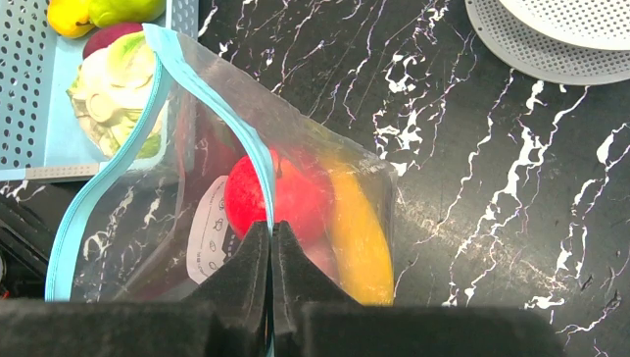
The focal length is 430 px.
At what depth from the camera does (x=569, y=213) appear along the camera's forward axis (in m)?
0.375

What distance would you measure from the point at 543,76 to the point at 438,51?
9.4 cm

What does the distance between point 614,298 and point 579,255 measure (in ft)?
0.129

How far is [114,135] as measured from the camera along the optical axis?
0.386 meters

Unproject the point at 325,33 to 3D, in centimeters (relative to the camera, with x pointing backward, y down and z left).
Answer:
(-44.3, -15.0, -1.0)

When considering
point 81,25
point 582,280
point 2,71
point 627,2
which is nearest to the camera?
point 627,2

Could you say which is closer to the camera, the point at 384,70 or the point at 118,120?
the point at 118,120

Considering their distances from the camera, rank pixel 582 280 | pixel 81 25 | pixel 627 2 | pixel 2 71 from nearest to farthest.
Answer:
pixel 627 2, pixel 582 280, pixel 2 71, pixel 81 25

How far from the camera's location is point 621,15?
33.5 cm

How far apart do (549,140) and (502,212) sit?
76 mm

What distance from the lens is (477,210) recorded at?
38.6cm

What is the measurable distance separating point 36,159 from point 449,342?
20.88 inches

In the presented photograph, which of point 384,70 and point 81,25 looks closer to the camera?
point 384,70

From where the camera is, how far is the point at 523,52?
1.307ft

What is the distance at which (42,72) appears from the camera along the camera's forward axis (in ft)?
1.540

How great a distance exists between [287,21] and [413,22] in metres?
0.130

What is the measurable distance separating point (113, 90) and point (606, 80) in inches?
17.24

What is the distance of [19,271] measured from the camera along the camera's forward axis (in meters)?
0.442

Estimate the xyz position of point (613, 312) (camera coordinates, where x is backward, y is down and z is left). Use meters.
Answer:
(-0.356, 0.106, -0.234)

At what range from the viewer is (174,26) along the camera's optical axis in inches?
15.30

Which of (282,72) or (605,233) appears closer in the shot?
(605,233)

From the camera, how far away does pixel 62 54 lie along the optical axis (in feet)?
1.603

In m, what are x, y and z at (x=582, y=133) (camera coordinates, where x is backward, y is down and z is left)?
(-0.386, -0.039, -0.229)
